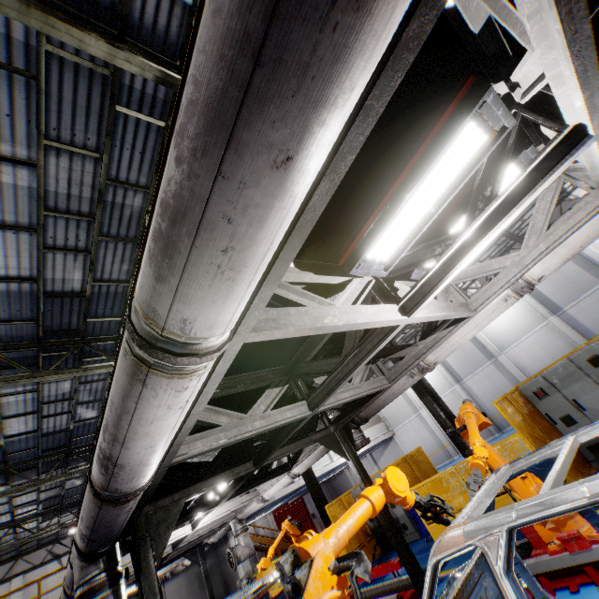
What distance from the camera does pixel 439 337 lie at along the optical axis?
488cm

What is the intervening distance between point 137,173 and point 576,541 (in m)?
9.49

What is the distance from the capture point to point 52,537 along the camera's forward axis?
20531mm

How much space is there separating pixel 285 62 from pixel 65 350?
1086cm

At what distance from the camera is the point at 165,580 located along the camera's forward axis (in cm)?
1659

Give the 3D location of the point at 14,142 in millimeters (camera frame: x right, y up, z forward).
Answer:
(-4799, 2640, 5043)

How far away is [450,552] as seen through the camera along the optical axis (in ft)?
7.04

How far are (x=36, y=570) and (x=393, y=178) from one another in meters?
31.5

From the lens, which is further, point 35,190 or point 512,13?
point 35,190

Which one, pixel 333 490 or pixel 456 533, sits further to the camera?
pixel 333 490

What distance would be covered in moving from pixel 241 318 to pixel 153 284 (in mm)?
602

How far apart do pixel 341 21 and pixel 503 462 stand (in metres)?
5.82

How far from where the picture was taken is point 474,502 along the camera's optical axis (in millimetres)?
2695

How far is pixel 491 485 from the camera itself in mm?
2658

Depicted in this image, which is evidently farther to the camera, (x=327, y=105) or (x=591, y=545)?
(x=591, y=545)

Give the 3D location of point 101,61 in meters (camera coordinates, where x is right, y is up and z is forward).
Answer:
(-3.19, 3.84, 4.82)

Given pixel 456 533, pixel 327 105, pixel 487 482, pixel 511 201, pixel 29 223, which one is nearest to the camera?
pixel 327 105

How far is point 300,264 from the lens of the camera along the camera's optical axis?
112 inches

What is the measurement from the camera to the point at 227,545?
1728 centimetres

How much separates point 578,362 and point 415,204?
7659 mm

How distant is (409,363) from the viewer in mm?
5270

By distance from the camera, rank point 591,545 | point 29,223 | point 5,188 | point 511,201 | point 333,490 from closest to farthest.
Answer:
point 511,201 → point 591,545 → point 5,188 → point 29,223 → point 333,490

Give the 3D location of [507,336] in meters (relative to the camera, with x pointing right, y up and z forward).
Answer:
(14.56, -2.58, 20.94)
